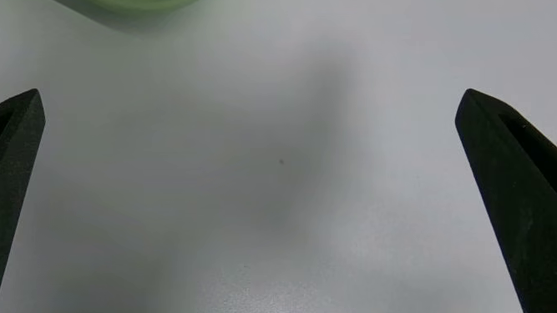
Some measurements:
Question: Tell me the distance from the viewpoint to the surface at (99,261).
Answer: 17.8 cm.

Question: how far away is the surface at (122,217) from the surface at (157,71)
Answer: 5.2 cm.

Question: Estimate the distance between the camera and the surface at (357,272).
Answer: 19.8 cm.

